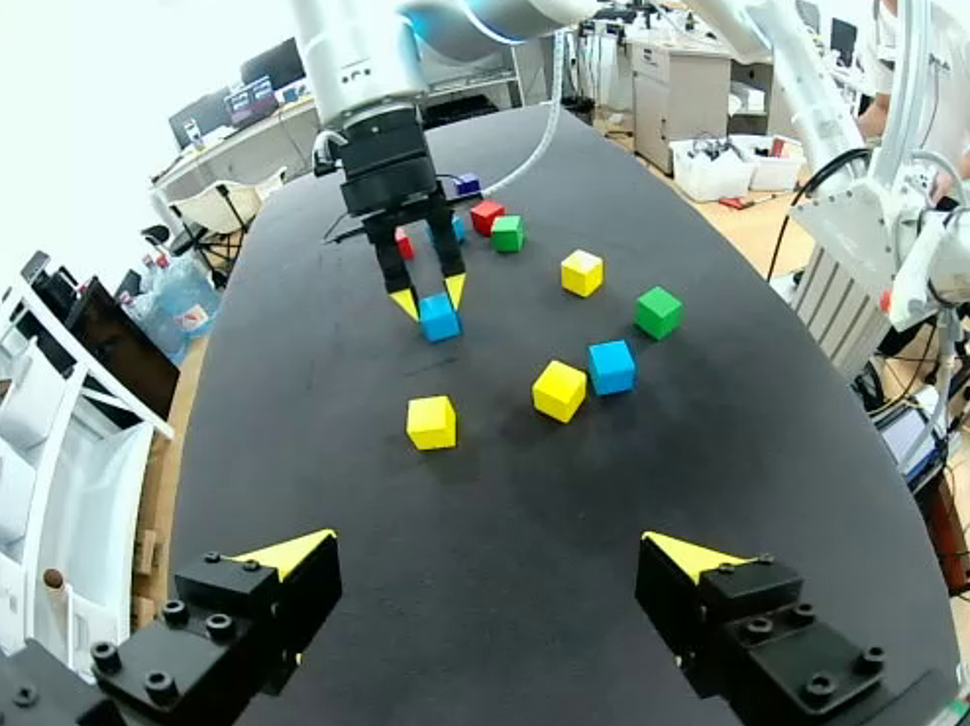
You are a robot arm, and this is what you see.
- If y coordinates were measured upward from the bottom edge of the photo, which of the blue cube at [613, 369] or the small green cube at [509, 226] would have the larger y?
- the small green cube
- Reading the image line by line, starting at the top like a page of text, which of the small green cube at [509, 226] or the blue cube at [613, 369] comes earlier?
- the small green cube
